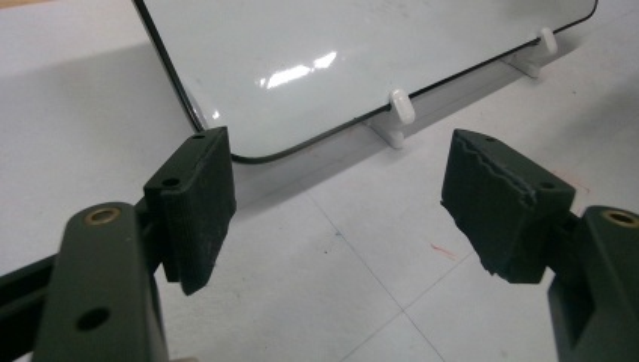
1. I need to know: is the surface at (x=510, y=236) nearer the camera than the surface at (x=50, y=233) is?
yes
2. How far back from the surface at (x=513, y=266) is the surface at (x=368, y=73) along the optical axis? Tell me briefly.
Roughly 11.3 centimetres.
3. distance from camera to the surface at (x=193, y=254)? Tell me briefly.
About 7.9 centimetres from the camera.
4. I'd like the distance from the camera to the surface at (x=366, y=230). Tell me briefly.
Approximately 18.2 centimetres.
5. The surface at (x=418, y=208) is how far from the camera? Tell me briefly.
Around 19.3 centimetres.
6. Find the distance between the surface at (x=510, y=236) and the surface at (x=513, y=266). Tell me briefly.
My estimate is 0.8 centimetres.
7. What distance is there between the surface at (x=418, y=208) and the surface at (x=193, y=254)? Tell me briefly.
Best guess: 14.4 centimetres.
